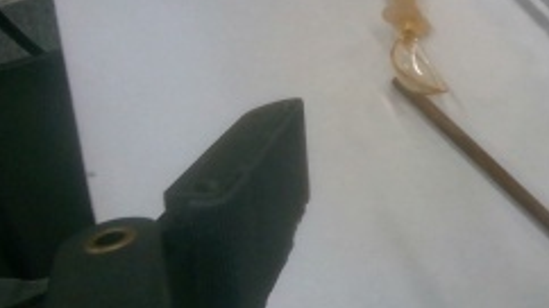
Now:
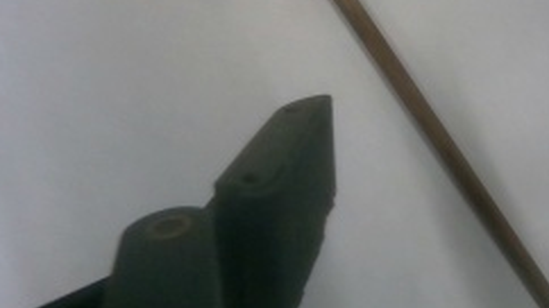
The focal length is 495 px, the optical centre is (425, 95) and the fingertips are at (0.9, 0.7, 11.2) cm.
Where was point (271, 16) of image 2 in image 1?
[401, 150]
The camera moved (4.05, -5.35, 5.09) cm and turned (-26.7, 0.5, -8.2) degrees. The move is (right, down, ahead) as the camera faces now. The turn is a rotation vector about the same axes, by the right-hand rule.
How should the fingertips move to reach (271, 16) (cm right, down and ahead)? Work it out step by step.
In image 1: (401, 150)
Lens distortion: small
Without the rotation = (401, 150) rotated by (26.7, -0.5, 8.2) degrees = (404, -93)
Disparity in x = 404 - 271 = 133 px
Pixels from centre = 404 - 425 = -21 px
Depth = (focal length * move right - pixels from centre * move ahead) / disparity = (495 * 4.05 - (-21) * 5.09) / 133 = (2004.75 - (-106.89)) / 133 = 2111.64 / 133 = 15.9 cm
Right of the camera = (x - centre x) * depth / focal length = (271 - 425) * 15.9 / 495 = -4.9 cm
Down from the camera = (y - centre y) * depth / focal length = (16 - 95) * 15.9 / 495 = -2.5 cm
From the fingertips = (right, down, depth) - fingertips = (-4.9, -2.5, 15.9) - (0.9, 0.7, 11.2) = (-5.8, -3.2, 4.7) cm
Is that point where the fingertips would close? no
